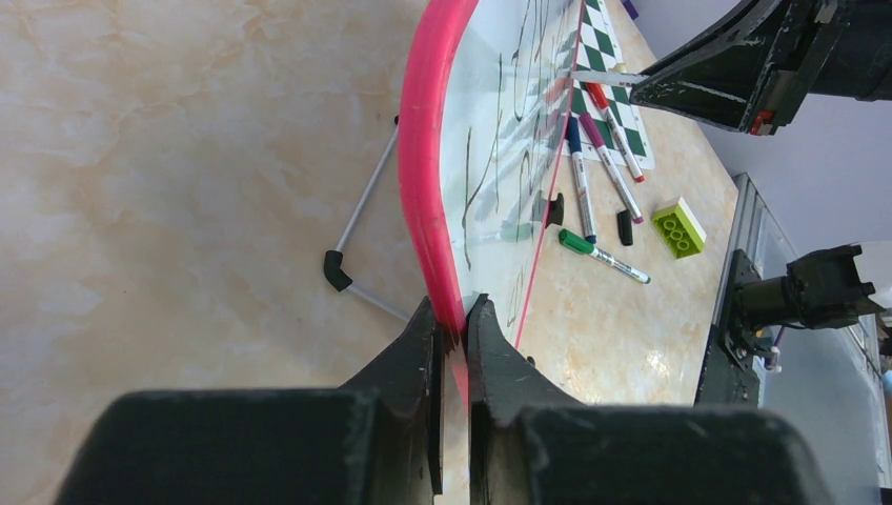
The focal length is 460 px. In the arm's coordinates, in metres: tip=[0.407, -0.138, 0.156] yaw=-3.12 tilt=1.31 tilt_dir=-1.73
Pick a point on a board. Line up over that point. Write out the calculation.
Board: pixel (487, 84)
Where the gripper would land: (314, 363)
Offset right in the image: about -0.027 m, ignoring height (the point only appears right of the landing spot because of the viewpoint)
Offset up in the image: about 0.040 m
Image right, in the arm's axes = (cos(yaw), sin(yaw)) = (cos(-3.12), sin(-3.12)) = (-1.000, -0.022)
Image up, in the arm's axes = (-sin(yaw), cos(yaw)) = (0.022, -1.000)
Move = offset right * image right + offset up * image up = -0.027 * (-1.000, -0.022) + 0.040 * (0.022, -1.000) = (0.028, -0.039) m
Goal = tip + move = (0.407, -0.138) + (0.028, -0.039) = (0.435, -0.177) m
Length of the move = sqrt(0.028^2 + (-0.039)^2) = 0.048 m
Lined up before the move (within 0.02 m)? 0.048 >= 0.02, so no
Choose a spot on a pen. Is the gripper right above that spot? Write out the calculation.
Pen: pixel (586, 120)
Where the gripper would land: (314, 363)
Offset right in the image: about 0.278 m
Offset up in the image: about 0.295 m
Image right, in the arm's axes = (cos(yaw), sin(yaw)) = (cos(-3.12), sin(-3.12)) = (-1.000, -0.022)
Image up, in the arm's axes = (-sin(yaw), cos(yaw)) = (0.022, -1.000)
Move = offset right * image right + offset up * image up = 0.278 * (-1.000, -0.022) + 0.295 * (0.022, -1.000) = (-0.272, -0.301) m
Goal = tip + move = (0.407, -0.138) + (-0.272, -0.301) = (0.135, -0.439) m
Length of the move = sqrt((-0.272)^2 + (-0.301)^2) = 0.406 m
Lined up (within 0.02 m)? 0.406 >= 0.02, so no
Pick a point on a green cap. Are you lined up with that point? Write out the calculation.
Green cap: pixel (571, 241)
Where the gripper would land: (314, 363)
Offset right in the image: about 0.233 m
Offset up in the image: about 0.134 m
Image right, in the arm's axes = (cos(yaw), sin(yaw)) = (cos(-3.12), sin(-3.12)) = (-1.000, -0.022)
Image up, in the arm's axes = (-sin(yaw), cos(yaw)) = (0.022, -1.000)
Move = offset right * image right + offset up * image up = 0.233 * (-1.000, -0.022) + 0.134 * (0.022, -1.000) = (-0.230, -0.139) m
Goal = tip + move = (0.407, -0.138) + (-0.230, -0.139) = (0.177, -0.277) m
Length of the move = sqrt((-0.230)^2 + (-0.139)^2) = 0.269 m
Lined up (within 0.02 m)? 0.269 >= 0.02, so no
